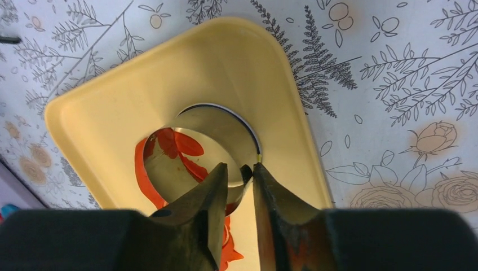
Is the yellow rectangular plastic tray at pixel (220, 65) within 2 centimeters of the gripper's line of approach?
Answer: No.
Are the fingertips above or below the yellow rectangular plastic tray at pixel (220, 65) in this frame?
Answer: Below.
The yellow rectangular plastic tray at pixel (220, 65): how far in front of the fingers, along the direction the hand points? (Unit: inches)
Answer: 1.8 inches.
